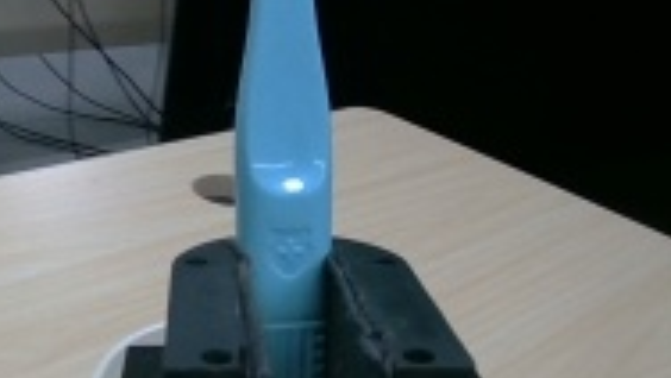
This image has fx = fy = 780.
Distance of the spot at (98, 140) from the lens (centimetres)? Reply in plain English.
The spot at (98, 140) has a depth from the camera of 204.6cm.
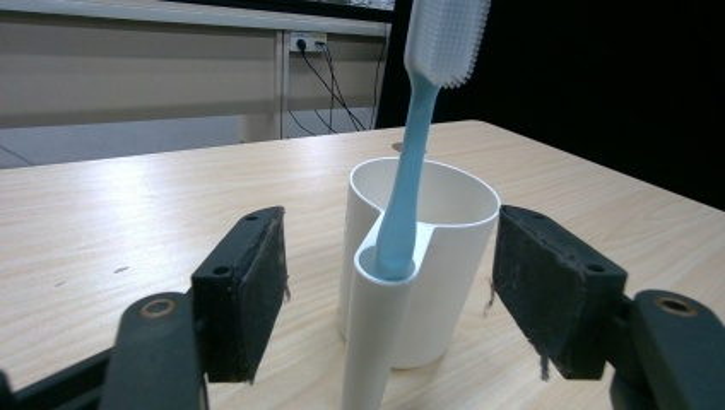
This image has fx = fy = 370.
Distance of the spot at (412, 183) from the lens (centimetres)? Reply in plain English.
The spot at (412, 183) has a depth from the camera of 10.4cm.
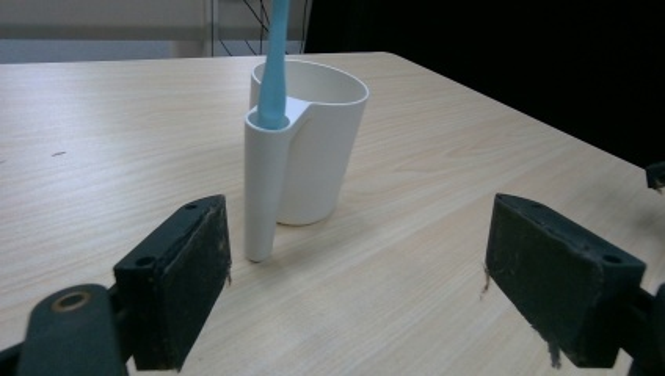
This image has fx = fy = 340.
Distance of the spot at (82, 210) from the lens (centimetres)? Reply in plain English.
The spot at (82, 210) has a depth from the camera of 22.0cm.
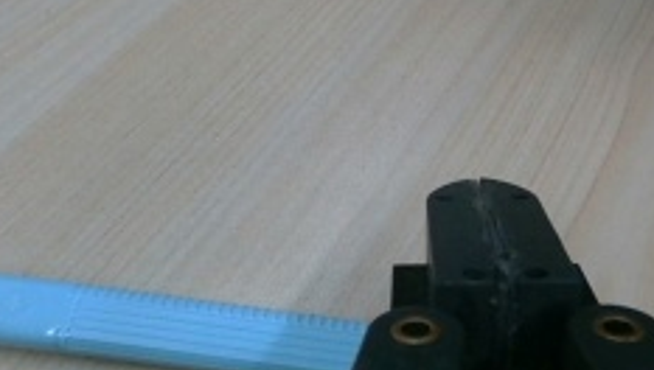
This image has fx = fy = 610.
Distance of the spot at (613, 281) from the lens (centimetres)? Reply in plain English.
The spot at (613, 281) has a depth from the camera of 12.2cm.
